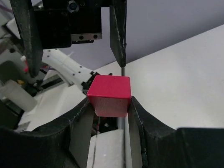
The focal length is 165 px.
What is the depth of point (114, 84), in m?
0.117
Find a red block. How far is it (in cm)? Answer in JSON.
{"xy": [108, 95], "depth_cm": 10.8}
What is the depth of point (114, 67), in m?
0.789
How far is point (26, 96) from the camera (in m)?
0.831
